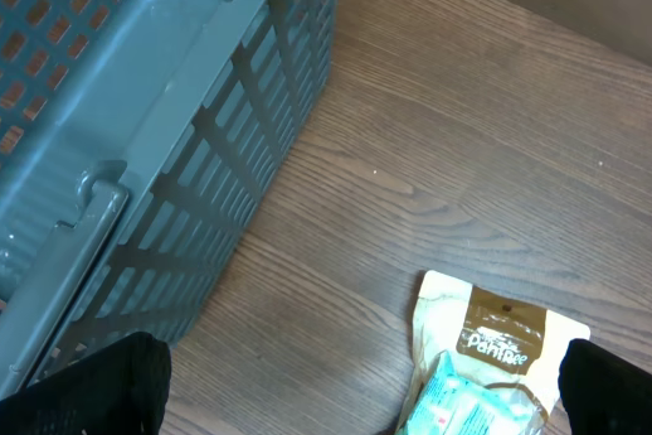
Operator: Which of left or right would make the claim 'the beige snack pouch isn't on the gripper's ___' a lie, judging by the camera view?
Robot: right
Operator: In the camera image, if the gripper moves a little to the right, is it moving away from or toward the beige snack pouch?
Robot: toward
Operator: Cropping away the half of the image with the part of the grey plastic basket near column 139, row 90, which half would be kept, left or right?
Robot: right
